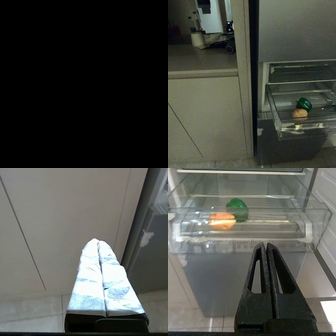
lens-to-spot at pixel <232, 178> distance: 68 centimeters
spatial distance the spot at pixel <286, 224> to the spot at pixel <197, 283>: 63 centimeters
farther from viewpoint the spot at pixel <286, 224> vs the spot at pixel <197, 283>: the spot at pixel <197, 283>
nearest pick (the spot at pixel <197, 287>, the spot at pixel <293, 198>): the spot at pixel <293, 198>
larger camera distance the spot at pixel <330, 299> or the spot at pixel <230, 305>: the spot at pixel <330, 299>
